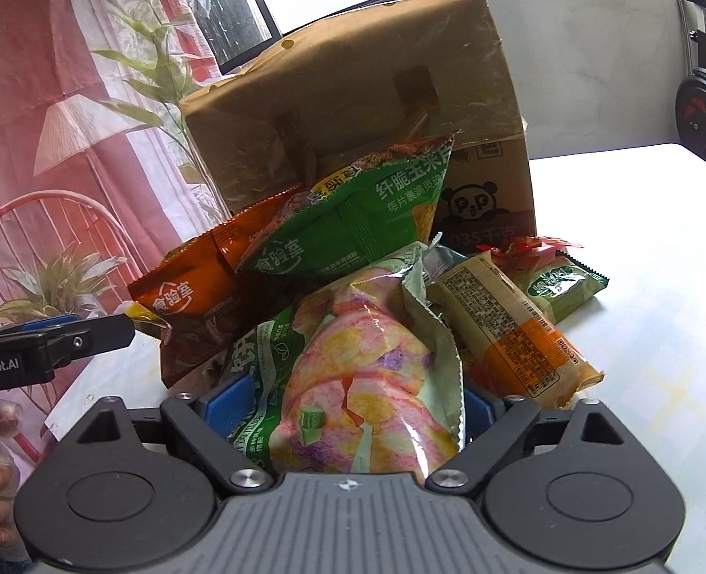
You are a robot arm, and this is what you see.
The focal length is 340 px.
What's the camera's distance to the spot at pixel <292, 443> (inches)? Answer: ~3.9 inches
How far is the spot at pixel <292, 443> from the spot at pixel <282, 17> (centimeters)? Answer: ~183.8 centimeters
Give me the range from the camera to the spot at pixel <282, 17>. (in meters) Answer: ~1.272 meters
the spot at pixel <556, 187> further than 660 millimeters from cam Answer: No
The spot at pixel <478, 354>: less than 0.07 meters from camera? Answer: No
